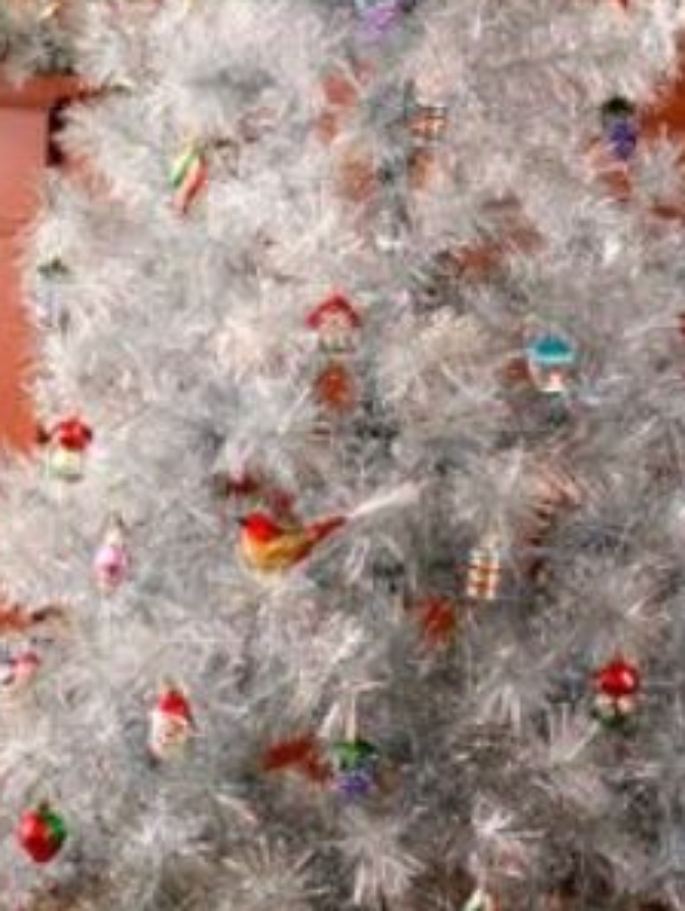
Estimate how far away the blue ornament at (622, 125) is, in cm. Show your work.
Opposite edges: (616, 96), (624, 162)
True span ≈ 6.3 cm
Span in the image = √((624 - 616)² + (162 - 96)²) = 66 px
Focal length ≈ 2020 px
Distance = focal length × true span / span in the image = 2020 × 6.3 / 66 = 192.8 cm
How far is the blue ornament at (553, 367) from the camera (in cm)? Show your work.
Opposite edges: (549, 331), (549, 395)
True span ≈ 5.7 cm
Span in the image = 395 - 331 = 64 px
Distance = focal length × true span / span in the image = 2020 × 5.7 / 64 = 179.9 cm
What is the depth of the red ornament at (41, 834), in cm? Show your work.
Opposite edges: (41, 804), (41, 864)
True span ≈ 5.7 cm
Span in the image = 864 - 804 = 60 px
Distance = focal length × true span / span in the image = 2020 × 5.7 / 60 = 191.9 cm
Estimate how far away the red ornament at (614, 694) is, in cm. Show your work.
Opposite edges: (616, 657), (616, 723)
True span ≈ 6.0 cm
Span in the image = 723 - 657 = 66 px
Distance = focal length × true span / span in the image = 2020 × 6.0 / 66 = 183.6 cm
